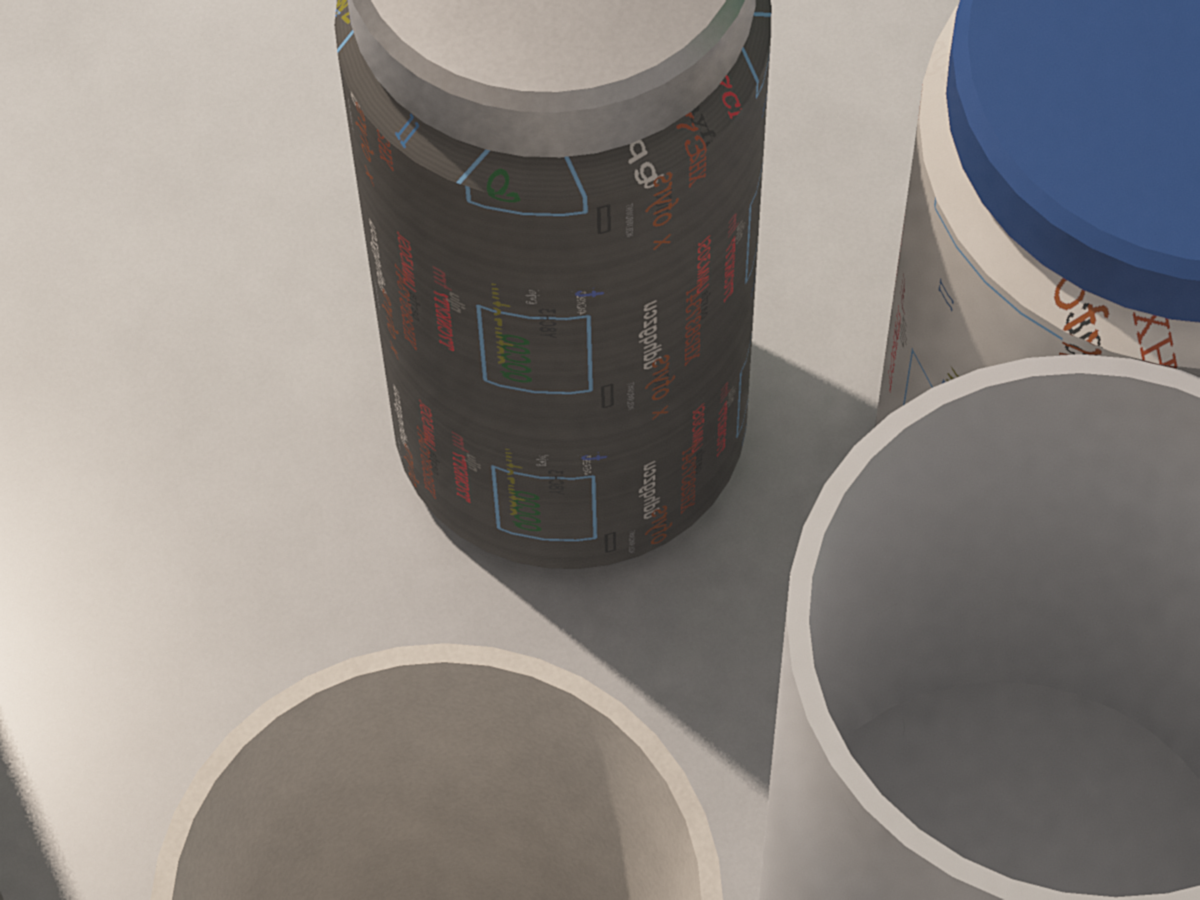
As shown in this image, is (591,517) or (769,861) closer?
(769,861)

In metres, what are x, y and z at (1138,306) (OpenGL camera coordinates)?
(0.075, 0.020, -0.431)

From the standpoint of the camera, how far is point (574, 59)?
1.379 ft

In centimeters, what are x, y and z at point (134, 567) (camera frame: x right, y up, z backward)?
(-8.3, -2.1, -54.6)

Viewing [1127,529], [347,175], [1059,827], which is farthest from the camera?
[347,175]

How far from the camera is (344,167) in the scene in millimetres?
586

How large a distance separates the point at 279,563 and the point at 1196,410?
0.182m

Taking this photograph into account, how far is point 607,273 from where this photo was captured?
0.453 meters

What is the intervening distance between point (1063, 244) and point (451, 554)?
0.515ft

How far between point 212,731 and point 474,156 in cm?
14.2

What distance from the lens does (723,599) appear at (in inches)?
21.34

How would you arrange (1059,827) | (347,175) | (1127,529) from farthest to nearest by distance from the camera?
1. (347,175)
2. (1059,827)
3. (1127,529)

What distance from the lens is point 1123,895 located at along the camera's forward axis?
20.12 inches

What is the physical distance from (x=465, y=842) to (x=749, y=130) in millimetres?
126

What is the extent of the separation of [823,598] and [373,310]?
151mm

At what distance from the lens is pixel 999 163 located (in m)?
0.430

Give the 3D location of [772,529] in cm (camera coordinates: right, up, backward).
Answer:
(3.1, -1.4, -54.8)

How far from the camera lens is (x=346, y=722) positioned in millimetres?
458

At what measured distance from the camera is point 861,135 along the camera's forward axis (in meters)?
0.588

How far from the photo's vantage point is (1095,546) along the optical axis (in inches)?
18.91

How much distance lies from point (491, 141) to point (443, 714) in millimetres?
90

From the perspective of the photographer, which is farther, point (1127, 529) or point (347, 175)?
point (347, 175)
